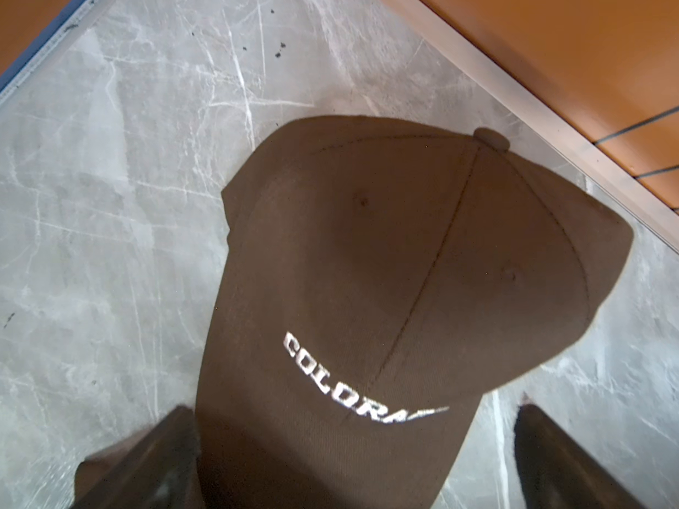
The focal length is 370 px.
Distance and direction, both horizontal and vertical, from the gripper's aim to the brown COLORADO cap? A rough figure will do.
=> 1 inch right / 1 inch up
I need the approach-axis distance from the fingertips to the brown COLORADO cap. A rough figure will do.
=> 2 inches
